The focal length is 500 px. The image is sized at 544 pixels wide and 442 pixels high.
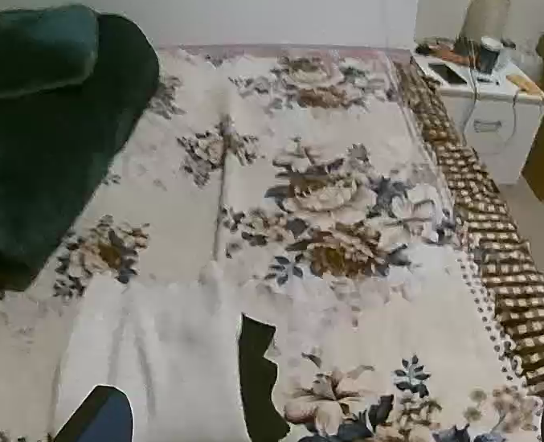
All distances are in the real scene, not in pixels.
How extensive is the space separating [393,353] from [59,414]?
48.3 cm

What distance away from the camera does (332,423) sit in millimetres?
633

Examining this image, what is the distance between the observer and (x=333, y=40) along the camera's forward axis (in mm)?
1643

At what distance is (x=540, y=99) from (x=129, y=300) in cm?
150.3

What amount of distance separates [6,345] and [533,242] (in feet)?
5.552

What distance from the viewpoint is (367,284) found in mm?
820

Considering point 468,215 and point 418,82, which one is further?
point 418,82

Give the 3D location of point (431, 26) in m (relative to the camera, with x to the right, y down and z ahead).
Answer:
(0.583, -0.743, 1.716)

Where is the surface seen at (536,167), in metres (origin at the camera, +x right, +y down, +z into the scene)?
(1.075, -0.233, 1.836)

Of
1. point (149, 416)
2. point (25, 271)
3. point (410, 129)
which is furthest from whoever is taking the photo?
point (410, 129)

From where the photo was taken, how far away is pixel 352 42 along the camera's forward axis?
1.652 metres

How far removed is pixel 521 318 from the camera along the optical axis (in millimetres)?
764

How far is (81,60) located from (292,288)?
661 millimetres

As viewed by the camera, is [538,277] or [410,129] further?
[410,129]

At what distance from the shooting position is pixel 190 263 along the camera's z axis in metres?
0.852

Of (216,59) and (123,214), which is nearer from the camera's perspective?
(123,214)

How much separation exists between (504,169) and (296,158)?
3.312ft

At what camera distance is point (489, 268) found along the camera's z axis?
0.849m

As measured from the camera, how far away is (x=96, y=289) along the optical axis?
684 millimetres

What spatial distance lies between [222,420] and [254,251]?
1.215 ft

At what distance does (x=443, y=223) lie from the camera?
3.078ft

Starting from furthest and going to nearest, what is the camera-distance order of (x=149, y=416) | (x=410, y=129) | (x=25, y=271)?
(x=410, y=129) > (x=25, y=271) > (x=149, y=416)

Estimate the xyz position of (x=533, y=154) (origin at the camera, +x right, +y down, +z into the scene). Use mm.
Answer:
(1066, -288, 1845)
